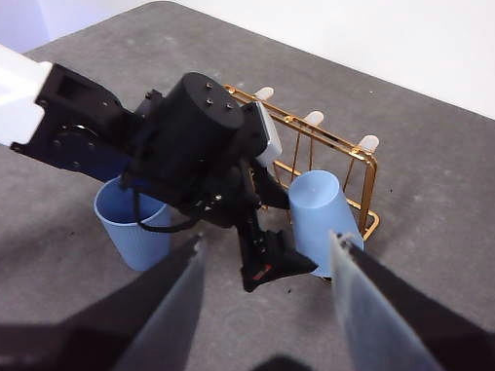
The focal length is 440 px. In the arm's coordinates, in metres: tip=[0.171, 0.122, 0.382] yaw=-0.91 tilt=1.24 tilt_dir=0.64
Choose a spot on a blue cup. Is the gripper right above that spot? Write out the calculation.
Blue cup: pixel (319, 204)
Going straight down, the gripper lands: below the image
Gap right in the image ≈ 0.050 m
Gap up in the image ≈ 0.177 m
Image right, in the arm's axes = (cos(yaw), sin(yaw)) = (cos(-0.91), sin(-0.91)) = (0.614, -0.790)
Image up, in the arm's axes = (-sin(yaw), cos(yaw)) = (0.790, 0.614)
Move = gap right × image right + gap up × image up = 0.050 × (0.614, -0.790) + 0.177 × (0.790, 0.614) = (0.171, 0.069) m
Goal = tip + move = (0.171, 0.122) + (0.171, 0.069) = (0.342, 0.191) m
Distance to move = √(0.171² + 0.069²) = 0.184 m
Lined up (within 0.02 m)? 0.184 ≥ 0.02, so no
